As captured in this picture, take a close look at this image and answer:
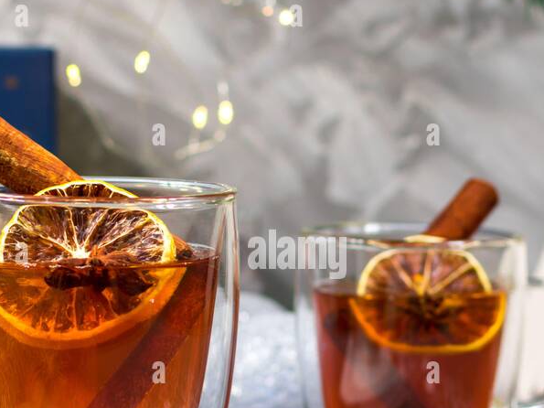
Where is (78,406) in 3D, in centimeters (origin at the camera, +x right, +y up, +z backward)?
(-7, -8, -48)

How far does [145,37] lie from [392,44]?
0.19 metres

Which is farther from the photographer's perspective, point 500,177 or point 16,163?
point 500,177

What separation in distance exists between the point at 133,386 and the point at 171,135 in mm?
504

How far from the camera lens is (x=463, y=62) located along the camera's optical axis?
3.23 feet

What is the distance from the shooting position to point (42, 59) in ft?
2.95

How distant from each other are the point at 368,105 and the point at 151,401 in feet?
1.75

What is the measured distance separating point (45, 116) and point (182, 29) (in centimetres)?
14

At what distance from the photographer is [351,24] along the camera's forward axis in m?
0.98

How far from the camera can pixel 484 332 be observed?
0.67 m

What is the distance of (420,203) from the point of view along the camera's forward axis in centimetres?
99

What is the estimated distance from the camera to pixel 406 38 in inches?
38.8

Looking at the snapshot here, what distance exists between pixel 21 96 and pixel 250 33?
0.19 meters

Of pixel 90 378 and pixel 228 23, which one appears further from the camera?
pixel 228 23

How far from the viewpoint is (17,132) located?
0.54m

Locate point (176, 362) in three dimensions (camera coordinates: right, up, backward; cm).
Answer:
(-4, -6, -50)

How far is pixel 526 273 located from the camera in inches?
27.9

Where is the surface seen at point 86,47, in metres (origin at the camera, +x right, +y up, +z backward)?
(-0.14, 0.12, -0.97)

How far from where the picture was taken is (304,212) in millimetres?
991

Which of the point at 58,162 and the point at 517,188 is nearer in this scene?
the point at 58,162

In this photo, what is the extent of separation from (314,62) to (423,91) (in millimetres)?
86
